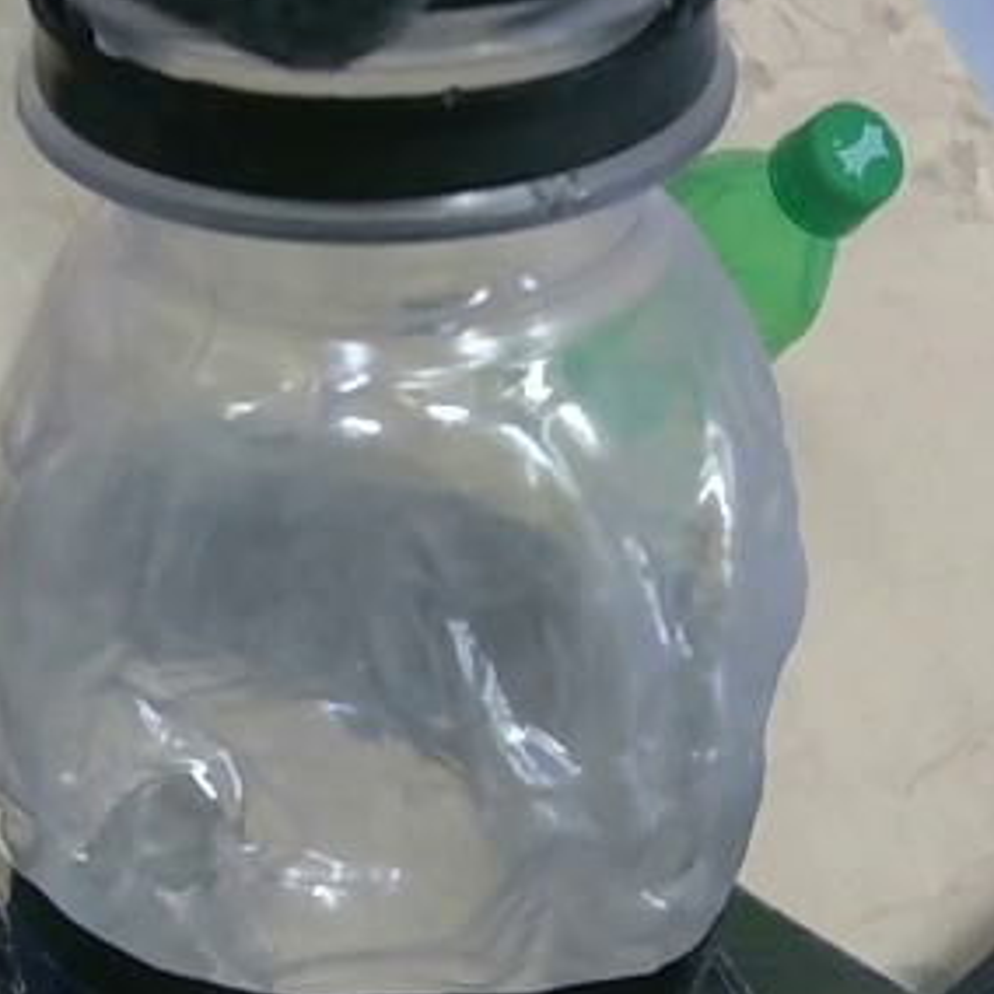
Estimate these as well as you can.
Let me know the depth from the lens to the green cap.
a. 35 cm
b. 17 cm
a. 35 cm
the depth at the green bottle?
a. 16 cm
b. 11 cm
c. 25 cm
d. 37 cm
d. 37 cm
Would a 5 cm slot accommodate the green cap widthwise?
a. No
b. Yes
b. Yes
